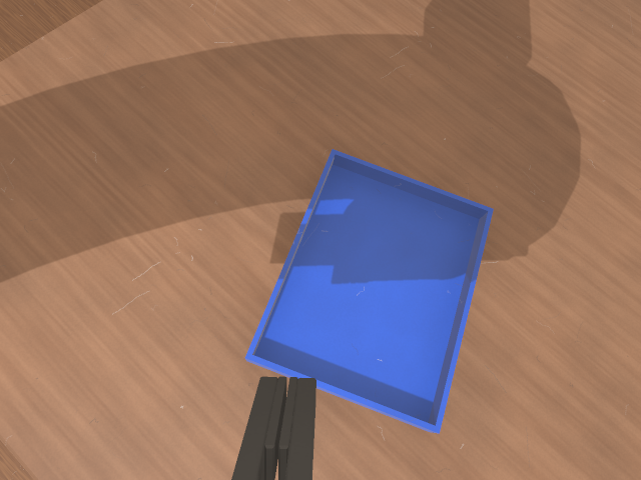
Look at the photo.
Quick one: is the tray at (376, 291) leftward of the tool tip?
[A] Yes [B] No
B
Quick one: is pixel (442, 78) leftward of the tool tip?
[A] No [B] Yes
A
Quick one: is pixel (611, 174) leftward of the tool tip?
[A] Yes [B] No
B
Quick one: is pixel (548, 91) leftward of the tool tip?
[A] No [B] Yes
A
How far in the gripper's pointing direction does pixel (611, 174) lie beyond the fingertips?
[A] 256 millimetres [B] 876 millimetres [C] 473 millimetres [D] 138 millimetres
D
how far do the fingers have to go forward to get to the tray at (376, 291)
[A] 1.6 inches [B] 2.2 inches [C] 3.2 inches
C
